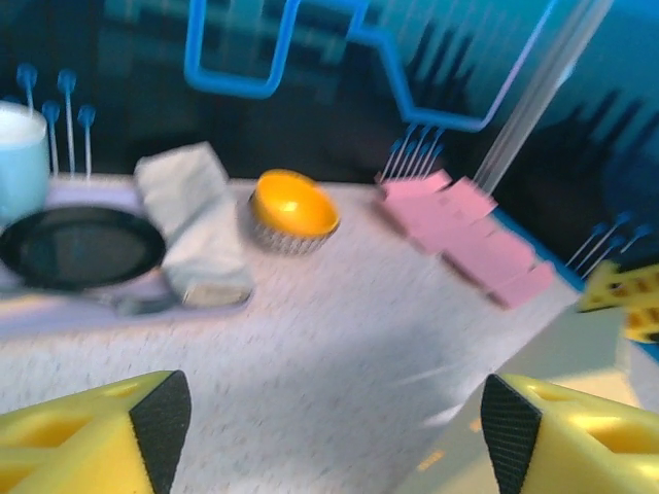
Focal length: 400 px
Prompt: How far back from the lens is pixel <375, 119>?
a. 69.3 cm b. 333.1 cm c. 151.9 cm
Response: a. 69.3 cm

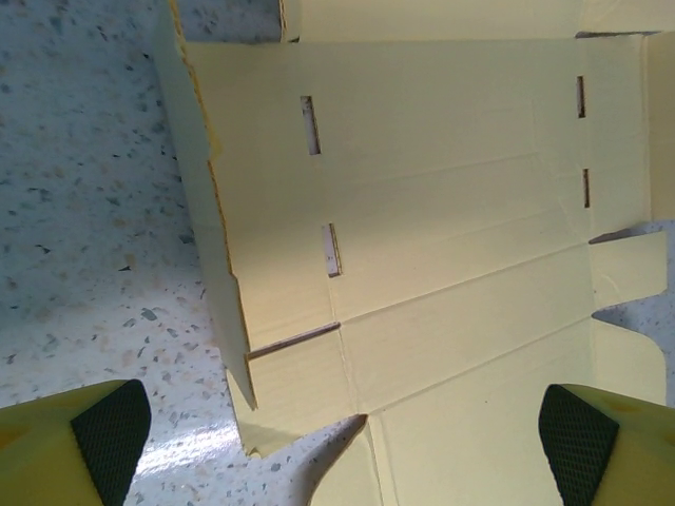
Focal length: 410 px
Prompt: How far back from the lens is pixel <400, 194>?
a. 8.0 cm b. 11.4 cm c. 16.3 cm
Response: c. 16.3 cm

